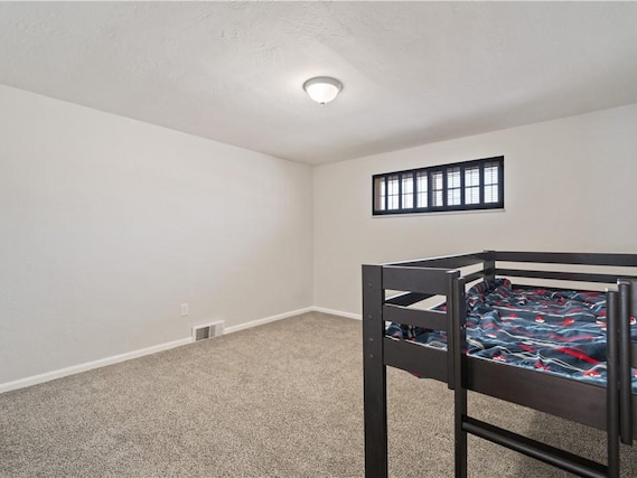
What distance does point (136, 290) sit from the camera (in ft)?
9.85

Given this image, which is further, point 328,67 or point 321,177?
point 321,177

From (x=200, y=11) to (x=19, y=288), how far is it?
2365 mm

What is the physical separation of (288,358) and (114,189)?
2182 mm

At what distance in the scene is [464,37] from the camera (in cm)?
176

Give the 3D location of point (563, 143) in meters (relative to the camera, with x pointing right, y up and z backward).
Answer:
(2.20, 0.85, -2.96)

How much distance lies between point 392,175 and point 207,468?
11.7ft

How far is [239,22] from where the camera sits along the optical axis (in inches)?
64.1

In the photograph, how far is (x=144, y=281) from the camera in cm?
306

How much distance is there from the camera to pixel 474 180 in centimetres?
352

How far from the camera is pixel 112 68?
6.76 feet

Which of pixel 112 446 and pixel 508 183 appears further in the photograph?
pixel 508 183

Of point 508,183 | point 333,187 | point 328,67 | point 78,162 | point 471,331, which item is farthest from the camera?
point 333,187

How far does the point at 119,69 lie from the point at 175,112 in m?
0.72

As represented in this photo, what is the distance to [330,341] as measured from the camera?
339cm

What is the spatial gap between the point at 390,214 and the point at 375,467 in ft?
10.4

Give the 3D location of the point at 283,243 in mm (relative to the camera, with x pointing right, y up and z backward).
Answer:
(-484, -62, -4459)

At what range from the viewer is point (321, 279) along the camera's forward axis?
4.80 m

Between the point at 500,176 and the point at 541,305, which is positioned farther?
the point at 500,176

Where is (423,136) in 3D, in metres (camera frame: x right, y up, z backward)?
(1.11, 1.09, -3.46)

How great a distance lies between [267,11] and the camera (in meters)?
1.55

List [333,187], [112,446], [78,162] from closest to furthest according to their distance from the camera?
1. [112,446]
2. [78,162]
3. [333,187]

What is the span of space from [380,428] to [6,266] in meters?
2.78
